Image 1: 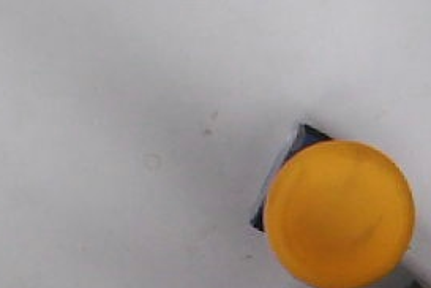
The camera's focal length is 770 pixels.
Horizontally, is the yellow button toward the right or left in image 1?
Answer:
right
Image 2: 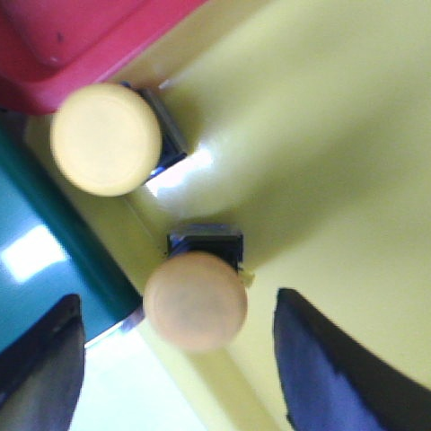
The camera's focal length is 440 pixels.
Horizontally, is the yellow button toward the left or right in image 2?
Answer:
left
